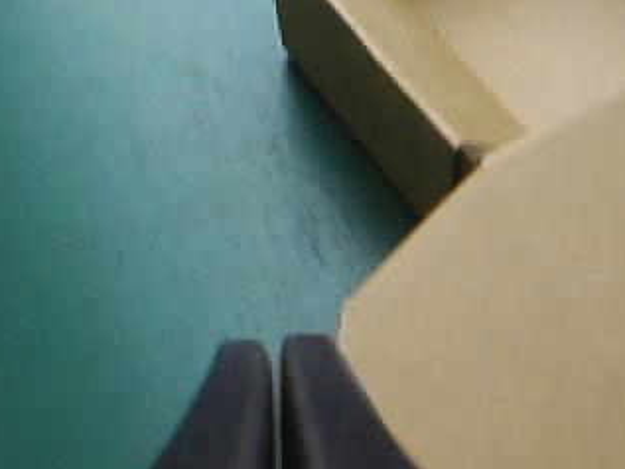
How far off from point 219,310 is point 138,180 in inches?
4.05

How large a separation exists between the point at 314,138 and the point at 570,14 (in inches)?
7.01

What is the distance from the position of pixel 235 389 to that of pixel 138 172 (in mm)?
478

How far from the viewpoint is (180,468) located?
0.290 feet

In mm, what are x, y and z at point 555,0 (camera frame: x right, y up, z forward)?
(151, 146, 607)

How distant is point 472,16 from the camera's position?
1.989 feet

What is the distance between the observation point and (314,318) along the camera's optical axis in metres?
0.506

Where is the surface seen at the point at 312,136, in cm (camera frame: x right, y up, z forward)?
(0.0, 5.7, 57.0)

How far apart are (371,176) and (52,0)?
0.889 feet

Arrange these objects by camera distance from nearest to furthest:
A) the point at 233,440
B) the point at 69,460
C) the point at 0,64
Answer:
the point at 233,440
the point at 69,460
the point at 0,64

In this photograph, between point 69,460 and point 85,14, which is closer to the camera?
point 69,460

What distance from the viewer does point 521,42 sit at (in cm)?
59.0

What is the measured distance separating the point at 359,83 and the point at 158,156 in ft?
0.460

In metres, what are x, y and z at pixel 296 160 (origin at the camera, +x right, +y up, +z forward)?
(-0.009, 0.043, 0.562)

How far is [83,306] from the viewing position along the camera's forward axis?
20.52 inches

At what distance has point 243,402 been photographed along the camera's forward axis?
0.099m

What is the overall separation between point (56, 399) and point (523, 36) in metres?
0.342

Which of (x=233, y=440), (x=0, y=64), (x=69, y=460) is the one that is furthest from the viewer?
(x=0, y=64)

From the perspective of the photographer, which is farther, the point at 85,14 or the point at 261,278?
the point at 85,14

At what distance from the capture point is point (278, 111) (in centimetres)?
58.4

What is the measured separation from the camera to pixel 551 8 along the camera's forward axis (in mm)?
603

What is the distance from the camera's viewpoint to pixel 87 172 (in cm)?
57.2

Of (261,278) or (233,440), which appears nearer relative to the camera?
(233,440)
